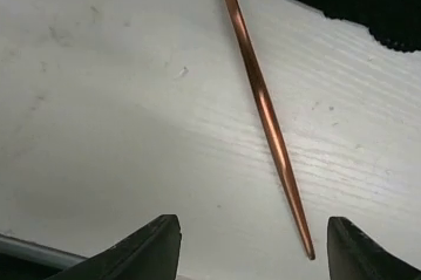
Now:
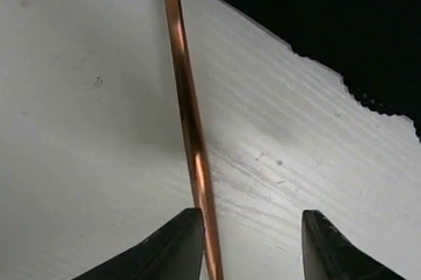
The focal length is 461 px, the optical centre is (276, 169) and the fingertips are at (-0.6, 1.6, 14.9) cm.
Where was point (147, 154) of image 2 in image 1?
[230, 120]
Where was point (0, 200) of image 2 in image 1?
[128, 176]
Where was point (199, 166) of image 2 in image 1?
[270, 123]
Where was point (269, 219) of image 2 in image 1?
[331, 157]
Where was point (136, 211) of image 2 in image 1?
[229, 167]
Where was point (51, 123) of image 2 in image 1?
[156, 109]
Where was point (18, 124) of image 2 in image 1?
[133, 114]
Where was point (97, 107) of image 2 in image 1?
[187, 90]
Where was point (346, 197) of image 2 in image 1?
[390, 127]
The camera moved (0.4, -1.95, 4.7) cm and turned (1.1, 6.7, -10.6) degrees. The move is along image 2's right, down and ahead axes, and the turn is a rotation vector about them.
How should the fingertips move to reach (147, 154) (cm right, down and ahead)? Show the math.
In image 1: (230, 120)
Lens distortion: small
Without the rotation = (230, 120) rotated by (-1.1, -6.7, 10.6) degrees = (184, 115)
Disparity in y = 115 - 154 = -39 px
Pixels from centre = 115 - 169 = -54 px
Depth = (focal length × move down - pixels from centre × move ahead) / disparity = (461 × (-1.95) - (-54) × 4.7) / (-39) = (-898.95 - (-253.8)) / (-39) = -645.15 / (-39) = 16.5 cm
Right of the camera = (x - centre x) × depth / focal length = (147 - 276) × 16.5 / 461 = -4.6 cm
Down from the camera = (y - centre y) × depth / focal length = (154 - 169) × 16.5 / 461 = -0.5 cm
Offset = (right, down, depth) - fingertips = (-4.6, -0.5, 16.5) - (-0.6, 1.6, 14.9) = (-4.0, -2.1, 1.6) cm
Between the fingers? no
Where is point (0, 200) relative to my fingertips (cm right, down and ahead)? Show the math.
In image 1: (128, 176)
Lens distortion: small
Without the rotation = (128, 176) rotated by (-1.1, -6.7, 10.6) degrees = (67, 152)
Disparity in x = 67 - 0 = 67 px
Pixels from centre = 67 - 276 = -209 px
Depth = (focal length × move right - pixels from centre × move ahead) / disparity = (461 × 0.4 - (-209) × 4.7) / 67 = (184.4 - (-982.3)) / 67 = 1166.7 / 67 = 17.4 cm
Right of the camera = (x - centre x) × depth / focal length = (0 - 276) × 17.4 / 461 = -10.4 cm
Down from the camera = (y - centre y) × depth / focal length = (200 - 169) × 17.4 / 461 = 1.2 cm
Offset = (right, down, depth) - fingertips = (-10.4, 1.2, 17.4) - (-0.6, 1.6, 14.9) = (-9.8, -0.4, 2.5) cm
Between the fingers? no
